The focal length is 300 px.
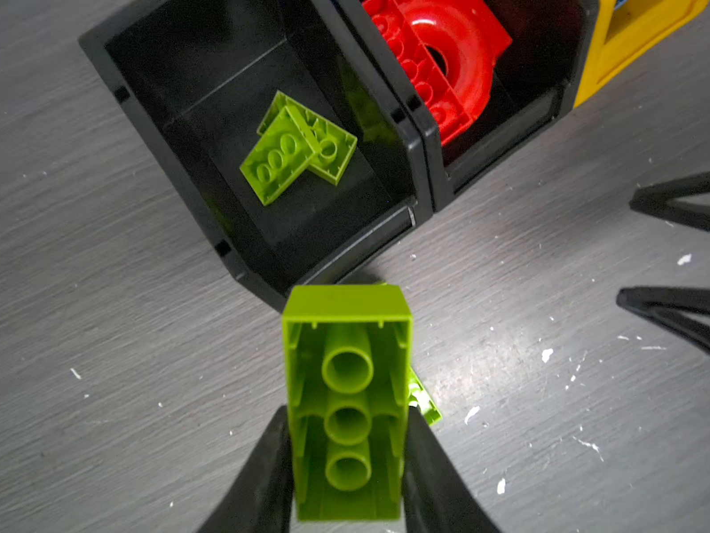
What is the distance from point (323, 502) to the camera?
88 millimetres

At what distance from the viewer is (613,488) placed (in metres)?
0.26

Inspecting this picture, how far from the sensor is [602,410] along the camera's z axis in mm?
254

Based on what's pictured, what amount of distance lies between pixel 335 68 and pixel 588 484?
1.159 ft

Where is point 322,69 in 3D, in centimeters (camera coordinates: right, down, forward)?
(-2.2, -12.4, 19.5)

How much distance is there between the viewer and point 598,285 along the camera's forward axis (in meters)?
0.25

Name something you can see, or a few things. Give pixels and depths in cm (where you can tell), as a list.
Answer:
- lime green brick [347, 351]
- table [46, 276]: 22.0 cm

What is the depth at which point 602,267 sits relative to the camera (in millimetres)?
250

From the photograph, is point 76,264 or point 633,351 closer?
point 76,264

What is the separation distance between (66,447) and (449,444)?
297 millimetres

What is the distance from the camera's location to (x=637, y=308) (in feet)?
0.52

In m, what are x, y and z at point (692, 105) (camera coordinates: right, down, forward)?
(0.281, -0.126, 0.251)

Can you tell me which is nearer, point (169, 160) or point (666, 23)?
point (169, 160)

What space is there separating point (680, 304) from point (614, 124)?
174 millimetres

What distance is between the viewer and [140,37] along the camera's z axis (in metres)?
0.15

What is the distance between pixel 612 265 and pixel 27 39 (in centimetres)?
49.1

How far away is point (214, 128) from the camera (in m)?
0.22

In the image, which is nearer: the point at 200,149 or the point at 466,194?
the point at 200,149
